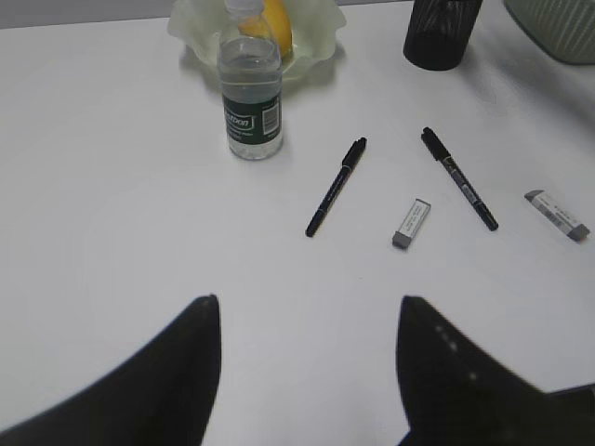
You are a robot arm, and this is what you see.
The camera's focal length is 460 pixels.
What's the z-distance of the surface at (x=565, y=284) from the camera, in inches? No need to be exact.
The surface at (x=565, y=284) sits about 16 in away.
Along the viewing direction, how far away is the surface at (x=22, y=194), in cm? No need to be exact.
I'd estimate 44 cm.
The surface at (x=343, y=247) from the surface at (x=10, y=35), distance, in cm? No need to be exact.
Around 53 cm.
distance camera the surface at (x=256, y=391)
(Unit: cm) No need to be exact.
It's 34 cm away.
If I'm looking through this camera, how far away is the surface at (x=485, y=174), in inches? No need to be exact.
Around 19 in.
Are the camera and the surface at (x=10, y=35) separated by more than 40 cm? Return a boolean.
true
